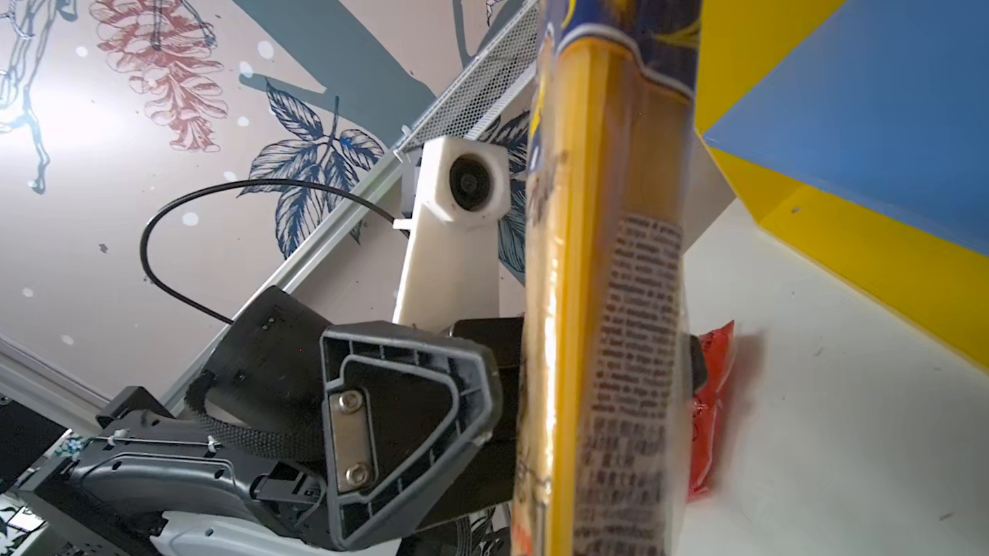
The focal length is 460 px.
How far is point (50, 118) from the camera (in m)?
0.50
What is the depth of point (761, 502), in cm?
37.2
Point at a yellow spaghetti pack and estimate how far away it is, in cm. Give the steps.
Position in the image: (606, 418)
Edges: (526, 315), (681, 322)
Size in the image = √((681 - 526)² + (322 - 315)²) = 155 px
True size ≈ 2.8 cm
Distance = focal length · true size / size in the image = 460 · 2.8 / 155 = 8.3 cm
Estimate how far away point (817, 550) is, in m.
0.32
